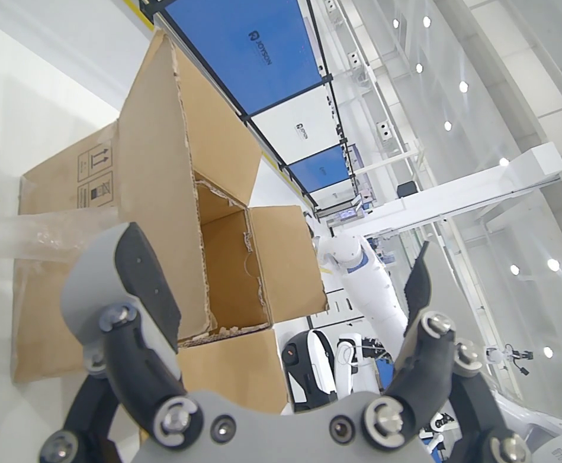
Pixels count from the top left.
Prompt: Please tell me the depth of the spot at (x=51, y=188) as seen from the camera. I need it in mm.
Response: 317 mm

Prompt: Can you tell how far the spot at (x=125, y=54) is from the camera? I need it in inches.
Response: 66.6 in

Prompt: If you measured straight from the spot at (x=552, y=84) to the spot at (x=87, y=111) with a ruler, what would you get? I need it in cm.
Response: 728.7 cm

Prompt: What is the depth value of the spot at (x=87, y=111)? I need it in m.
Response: 0.467 m

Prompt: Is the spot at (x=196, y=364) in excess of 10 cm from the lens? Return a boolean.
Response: True

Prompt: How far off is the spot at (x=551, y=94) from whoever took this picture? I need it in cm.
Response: 476.3 cm

